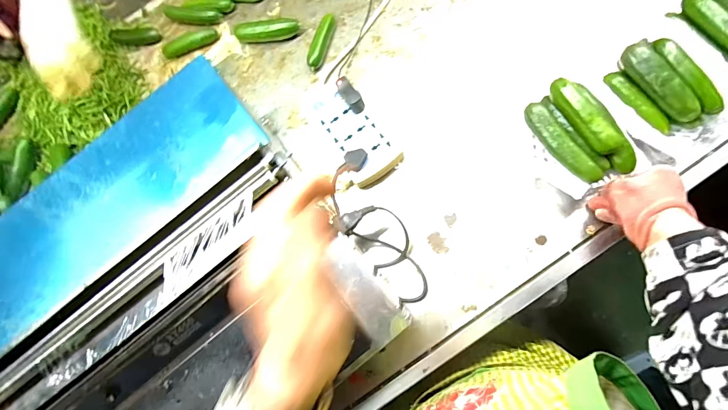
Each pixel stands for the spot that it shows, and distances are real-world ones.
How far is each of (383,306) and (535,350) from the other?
308mm

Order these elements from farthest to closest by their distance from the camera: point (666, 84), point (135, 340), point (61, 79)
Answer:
1. point (61, 79)
2. point (666, 84)
3. point (135, 340)

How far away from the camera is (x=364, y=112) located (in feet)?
1.732

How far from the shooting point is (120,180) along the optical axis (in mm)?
408

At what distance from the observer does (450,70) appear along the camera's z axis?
21.65 inches

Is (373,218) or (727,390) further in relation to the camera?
(373,218)

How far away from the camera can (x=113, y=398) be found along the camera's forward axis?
38.4cm

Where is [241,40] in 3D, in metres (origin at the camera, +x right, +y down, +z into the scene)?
(-0.243, -0.325, 0.638)

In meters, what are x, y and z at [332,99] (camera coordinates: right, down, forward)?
(-0.053, -0.175, 0.538)

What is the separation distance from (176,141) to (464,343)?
1.515 feet

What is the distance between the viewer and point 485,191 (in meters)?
0.500

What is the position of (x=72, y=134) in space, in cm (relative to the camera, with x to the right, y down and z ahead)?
(-55.6, -13.4, 61.5)

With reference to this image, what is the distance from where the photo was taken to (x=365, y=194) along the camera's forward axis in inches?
20.50

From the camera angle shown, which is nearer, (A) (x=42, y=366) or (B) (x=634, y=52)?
(A) (x=42, y=366)

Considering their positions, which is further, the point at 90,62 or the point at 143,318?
the point at 90,62

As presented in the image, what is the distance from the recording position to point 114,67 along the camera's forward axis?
67.3 cm

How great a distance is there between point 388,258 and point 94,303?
14.70 inches

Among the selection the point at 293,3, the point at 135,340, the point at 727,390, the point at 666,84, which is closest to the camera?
the point at 727,390

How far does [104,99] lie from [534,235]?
814mm

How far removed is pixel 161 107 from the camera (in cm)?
42.0

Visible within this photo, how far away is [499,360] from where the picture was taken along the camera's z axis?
0.488m

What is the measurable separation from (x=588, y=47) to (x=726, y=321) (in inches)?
16.98

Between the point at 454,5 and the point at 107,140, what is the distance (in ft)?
1.917
